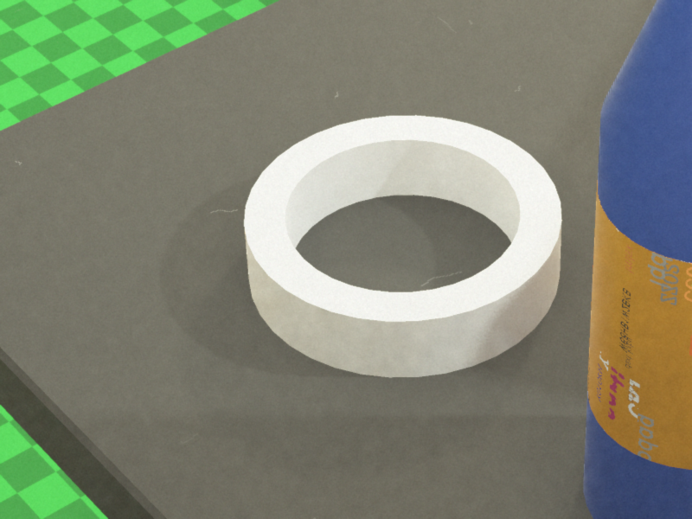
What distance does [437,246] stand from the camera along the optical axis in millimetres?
763

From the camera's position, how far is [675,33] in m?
0.555

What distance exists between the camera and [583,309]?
737 mm

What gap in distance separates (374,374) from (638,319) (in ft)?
0.444

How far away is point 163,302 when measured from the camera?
0.747 meters

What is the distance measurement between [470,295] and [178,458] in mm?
103

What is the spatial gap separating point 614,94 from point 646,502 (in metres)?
0.127

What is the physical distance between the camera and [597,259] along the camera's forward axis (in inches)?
24.08

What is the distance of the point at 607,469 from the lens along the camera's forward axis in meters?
0.648

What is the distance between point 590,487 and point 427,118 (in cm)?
16.4

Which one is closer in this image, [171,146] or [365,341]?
[365,341]

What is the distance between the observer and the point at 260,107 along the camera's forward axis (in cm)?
82.3

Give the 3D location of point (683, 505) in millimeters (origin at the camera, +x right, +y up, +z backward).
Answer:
(94, -69, -639)

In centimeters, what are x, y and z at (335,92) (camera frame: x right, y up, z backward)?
(-0.4, 6.0, -82.8)

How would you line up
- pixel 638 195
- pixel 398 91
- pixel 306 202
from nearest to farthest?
pixel 638 195 → pixel 306 202 → pixel 398 91

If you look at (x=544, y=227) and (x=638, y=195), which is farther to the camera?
(x=544, y=227)

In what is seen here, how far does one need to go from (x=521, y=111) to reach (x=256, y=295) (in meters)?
0.136

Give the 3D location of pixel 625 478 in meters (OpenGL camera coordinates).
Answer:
(0.079, -0.062, -0.643)

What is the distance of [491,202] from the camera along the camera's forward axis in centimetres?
76.6

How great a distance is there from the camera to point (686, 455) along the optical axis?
2.052ft

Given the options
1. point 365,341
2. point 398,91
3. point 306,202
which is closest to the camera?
point 365,341

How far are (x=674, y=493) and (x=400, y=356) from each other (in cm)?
11.1
